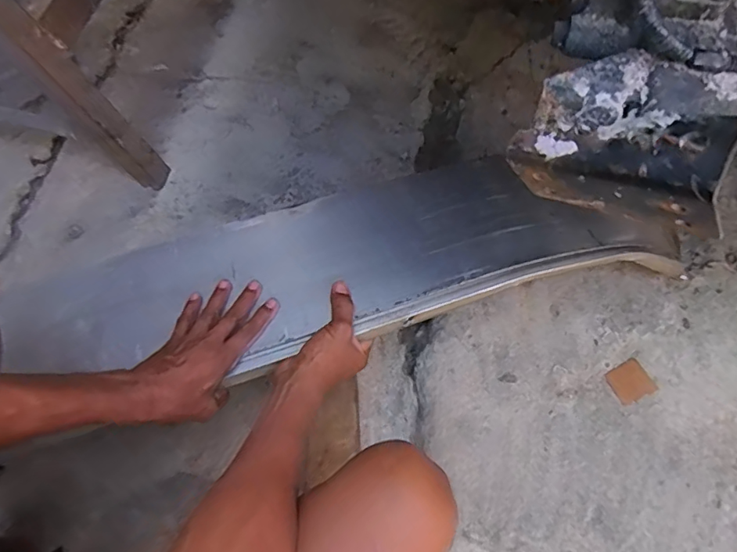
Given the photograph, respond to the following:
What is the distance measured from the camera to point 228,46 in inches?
37.37

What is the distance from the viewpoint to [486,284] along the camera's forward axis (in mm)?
580

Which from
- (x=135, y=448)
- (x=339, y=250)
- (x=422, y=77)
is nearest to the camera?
(x=339, y=250)

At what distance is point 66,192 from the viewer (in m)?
0.85

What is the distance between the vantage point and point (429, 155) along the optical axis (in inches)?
33.62

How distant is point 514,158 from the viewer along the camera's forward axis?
33.9 cm

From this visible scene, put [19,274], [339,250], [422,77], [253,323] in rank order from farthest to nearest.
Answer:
1. [422,77]
2. [19,274]
3. [339,250]
4. [253,323]

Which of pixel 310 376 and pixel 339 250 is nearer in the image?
pixel 310 376

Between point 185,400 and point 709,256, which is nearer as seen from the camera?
point 185,400

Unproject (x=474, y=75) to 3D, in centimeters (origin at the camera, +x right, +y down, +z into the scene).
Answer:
(19.3, -36.4, 87.9)

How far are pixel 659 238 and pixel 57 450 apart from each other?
2.774ft

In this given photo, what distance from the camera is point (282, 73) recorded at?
36.70 inches

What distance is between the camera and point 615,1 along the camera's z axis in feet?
1.11

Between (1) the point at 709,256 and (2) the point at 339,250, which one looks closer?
(2) the point at 339,250

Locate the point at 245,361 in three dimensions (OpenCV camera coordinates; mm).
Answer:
(-134, 94, 579)

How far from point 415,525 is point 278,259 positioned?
36.3 cm

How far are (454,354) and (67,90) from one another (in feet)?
2.04

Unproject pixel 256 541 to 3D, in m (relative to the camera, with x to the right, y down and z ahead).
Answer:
(-0.078, 0.189, 0.377)

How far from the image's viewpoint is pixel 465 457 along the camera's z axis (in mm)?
643

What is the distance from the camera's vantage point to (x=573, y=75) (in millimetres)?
318

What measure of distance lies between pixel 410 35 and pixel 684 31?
0.70 meters

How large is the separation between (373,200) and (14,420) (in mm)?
428

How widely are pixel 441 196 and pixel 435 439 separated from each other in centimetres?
31.8
